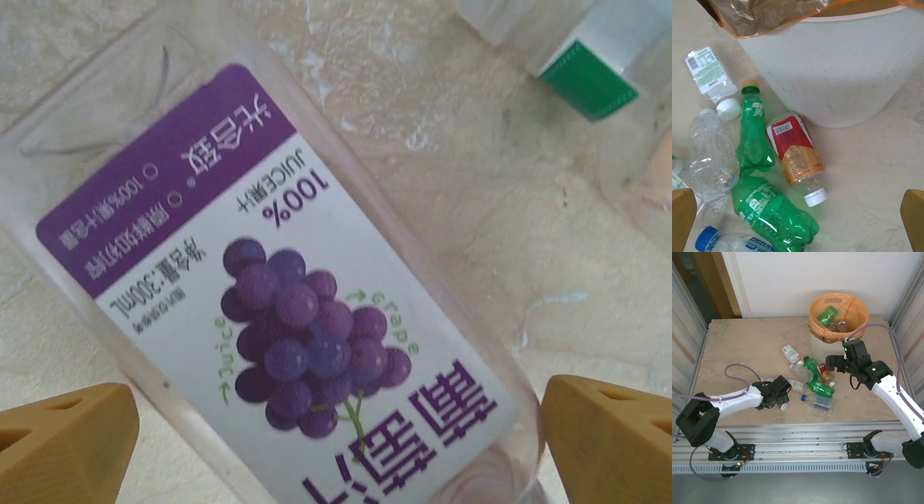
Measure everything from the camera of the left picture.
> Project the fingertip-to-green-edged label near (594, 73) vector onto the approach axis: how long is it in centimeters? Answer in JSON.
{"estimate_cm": 3.4}
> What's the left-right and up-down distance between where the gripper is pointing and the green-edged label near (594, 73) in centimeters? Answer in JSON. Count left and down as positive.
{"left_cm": -6.0, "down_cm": -6.7}
